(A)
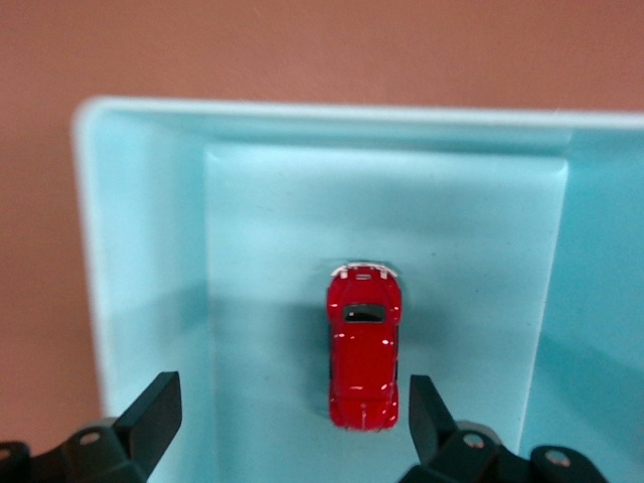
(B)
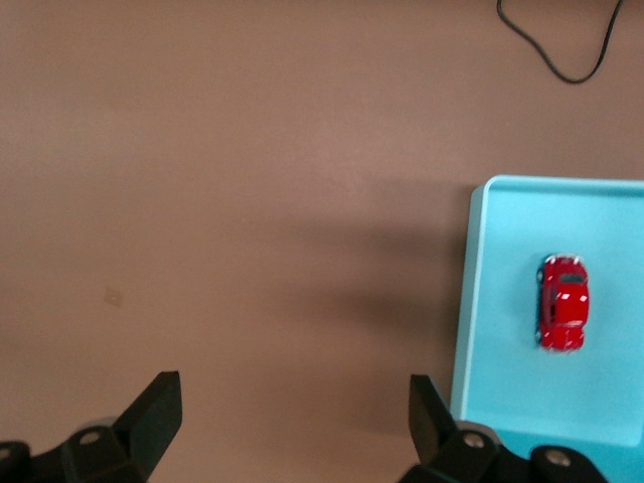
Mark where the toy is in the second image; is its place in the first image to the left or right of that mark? left
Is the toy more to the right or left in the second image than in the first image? right
